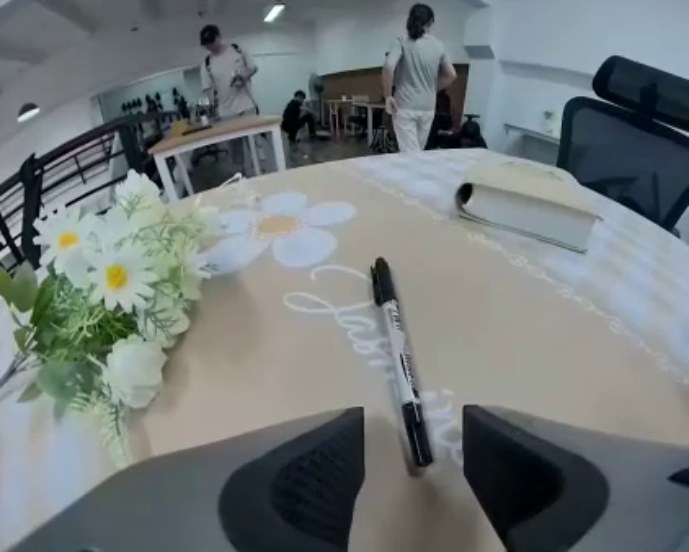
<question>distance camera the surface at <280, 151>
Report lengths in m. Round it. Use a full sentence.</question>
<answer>The estimated depth of the surface at <280, 151> from the camera is 1.63 m.</answer>
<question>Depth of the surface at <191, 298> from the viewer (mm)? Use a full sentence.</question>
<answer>From where the picture was taken, the surface at <191, 298> is about 175 mm away.</answer>
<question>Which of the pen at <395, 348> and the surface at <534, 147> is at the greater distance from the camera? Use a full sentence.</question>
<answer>Comparing how far the pen at <395, 348> and the surface at <534, 147> are from the camera, the farther is the surface at <534, 147>.</answer>
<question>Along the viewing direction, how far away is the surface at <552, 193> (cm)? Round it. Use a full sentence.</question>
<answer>From the viewpoint of this photo, the surface at <552, 193> is 21 cm away.</answer>
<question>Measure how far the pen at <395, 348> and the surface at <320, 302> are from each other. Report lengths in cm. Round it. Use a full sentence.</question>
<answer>The surface at <320, 302> lies at a distance from the pen at <395, 348> of about 7 cm.</answer>
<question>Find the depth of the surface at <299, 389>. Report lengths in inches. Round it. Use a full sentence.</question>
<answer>Measured from the camera, the surface at <299, 389> is 5 in away.</answer>
